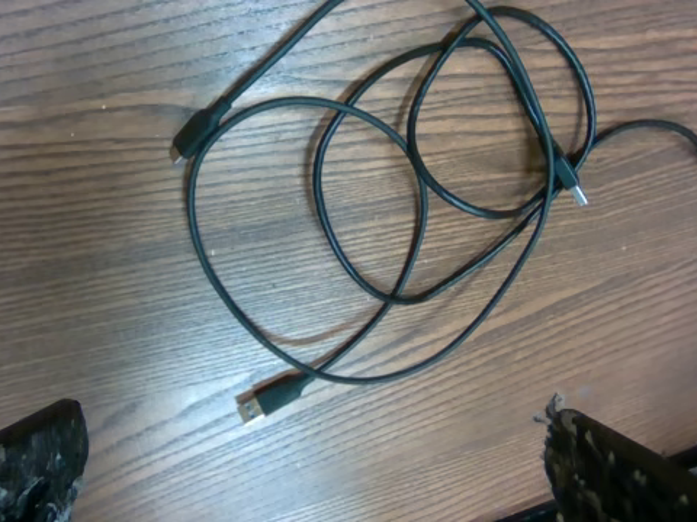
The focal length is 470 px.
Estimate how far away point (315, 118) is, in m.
0.247
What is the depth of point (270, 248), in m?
0.264
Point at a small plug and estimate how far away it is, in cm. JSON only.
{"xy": [273, 393], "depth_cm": 28.7}
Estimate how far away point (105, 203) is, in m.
0.233
